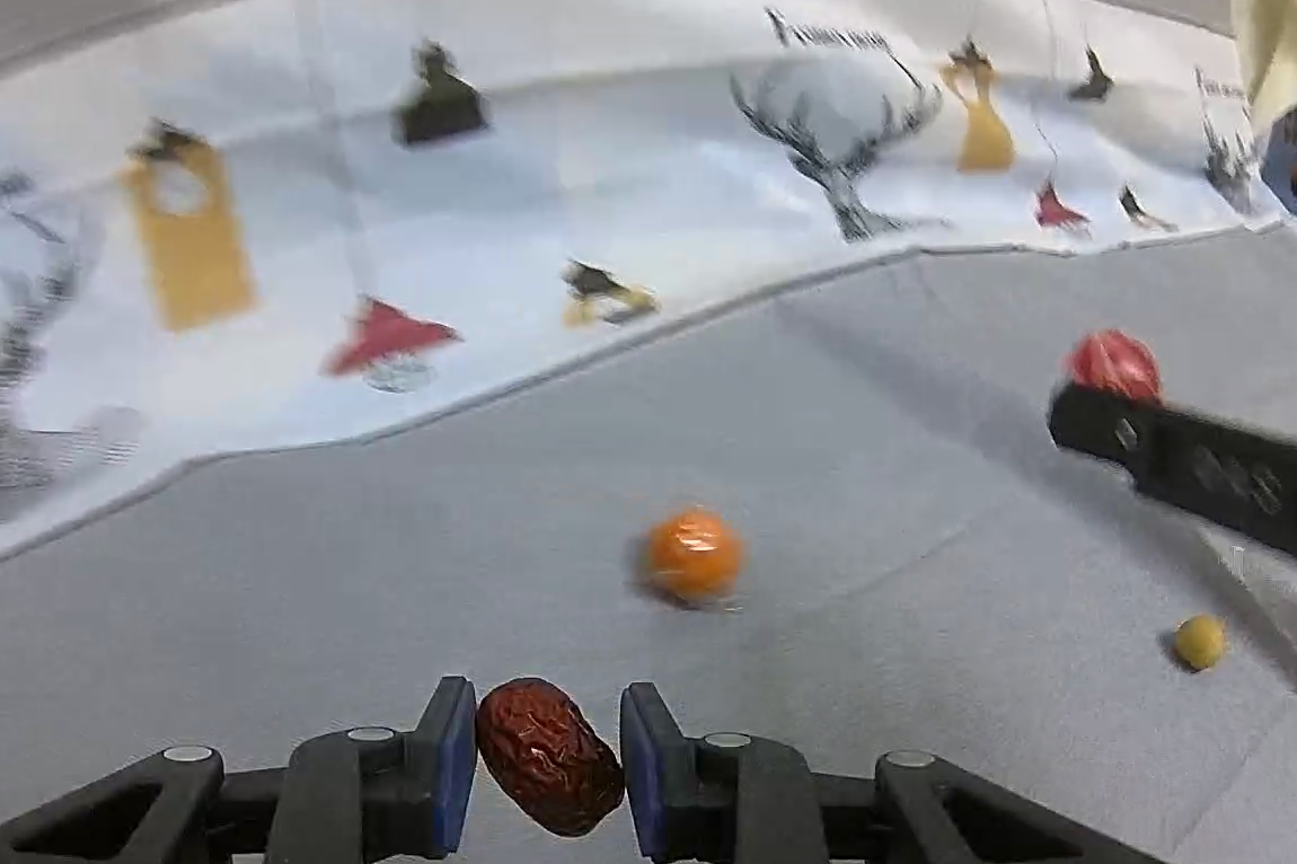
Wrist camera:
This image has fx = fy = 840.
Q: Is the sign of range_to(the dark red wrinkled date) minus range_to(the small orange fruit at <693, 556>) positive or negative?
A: negative
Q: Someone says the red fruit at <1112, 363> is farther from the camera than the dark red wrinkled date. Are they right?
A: yes
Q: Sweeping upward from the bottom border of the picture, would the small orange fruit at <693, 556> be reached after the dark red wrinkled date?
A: yes
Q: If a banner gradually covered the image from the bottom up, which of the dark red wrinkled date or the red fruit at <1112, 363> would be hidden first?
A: the dark red wrinkled date
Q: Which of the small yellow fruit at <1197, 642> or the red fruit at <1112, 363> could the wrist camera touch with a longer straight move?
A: the small yellow fruit
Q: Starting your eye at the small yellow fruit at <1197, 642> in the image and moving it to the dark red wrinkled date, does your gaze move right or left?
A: left
